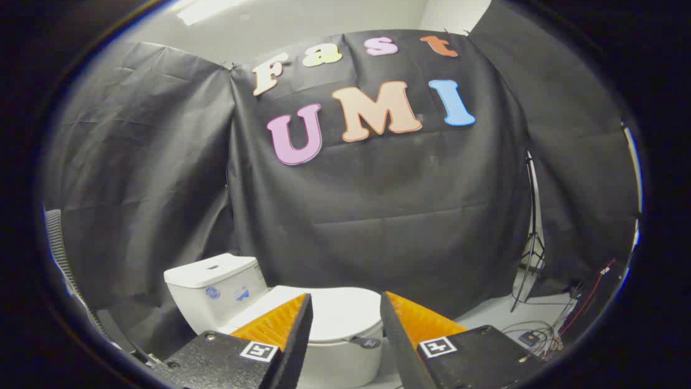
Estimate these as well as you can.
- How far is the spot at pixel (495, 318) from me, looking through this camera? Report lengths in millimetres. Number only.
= 481
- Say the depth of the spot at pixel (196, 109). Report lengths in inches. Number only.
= 30.0
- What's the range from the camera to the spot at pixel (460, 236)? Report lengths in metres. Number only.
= 0.696
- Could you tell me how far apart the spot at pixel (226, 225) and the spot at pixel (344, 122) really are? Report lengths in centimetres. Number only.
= 76.1
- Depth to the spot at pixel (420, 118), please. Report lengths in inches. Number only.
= 30.1
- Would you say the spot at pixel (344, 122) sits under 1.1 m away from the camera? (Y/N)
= Y.
